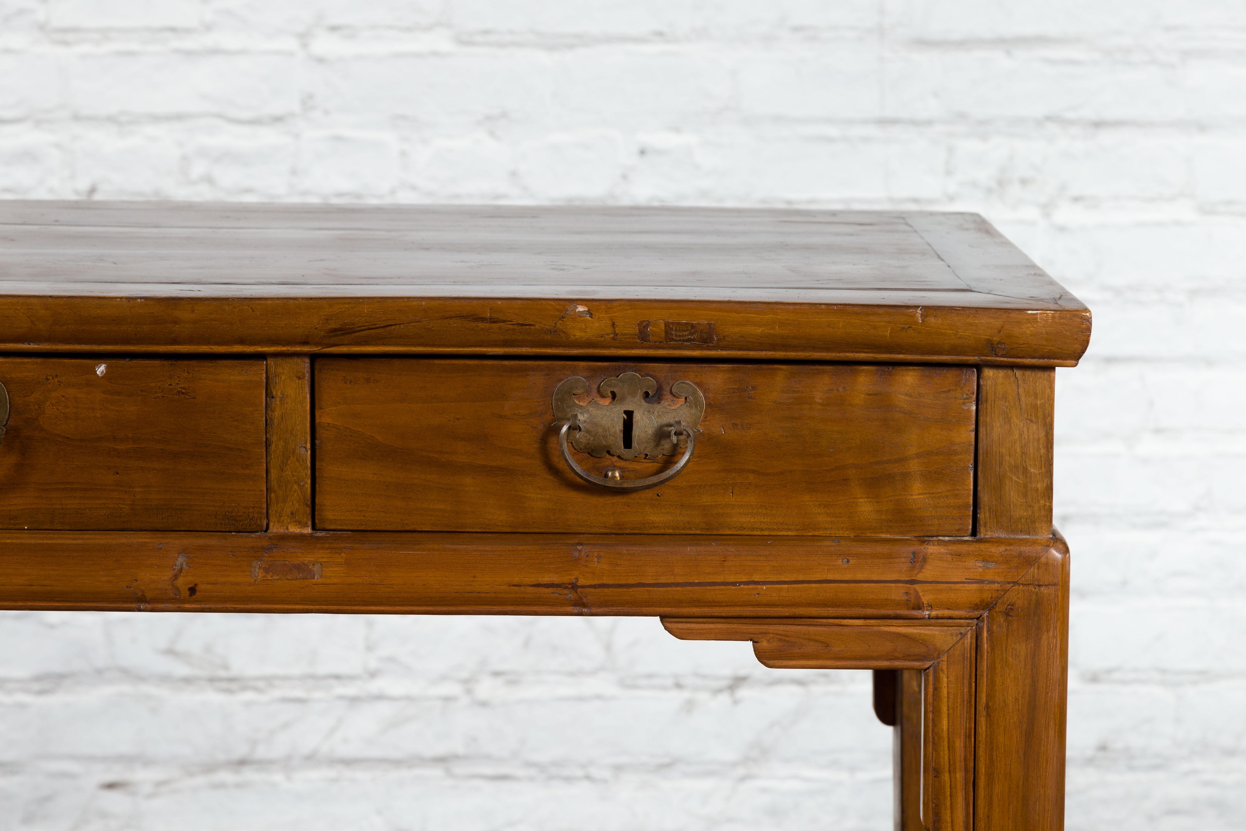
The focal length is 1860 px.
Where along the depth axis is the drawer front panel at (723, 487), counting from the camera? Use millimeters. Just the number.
1191
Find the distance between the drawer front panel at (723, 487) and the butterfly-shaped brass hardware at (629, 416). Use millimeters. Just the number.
76
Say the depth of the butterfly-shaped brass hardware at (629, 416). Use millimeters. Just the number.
1182
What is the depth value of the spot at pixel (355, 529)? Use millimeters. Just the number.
1199
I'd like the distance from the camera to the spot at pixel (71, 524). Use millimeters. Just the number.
1198
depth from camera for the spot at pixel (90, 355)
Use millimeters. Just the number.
1178
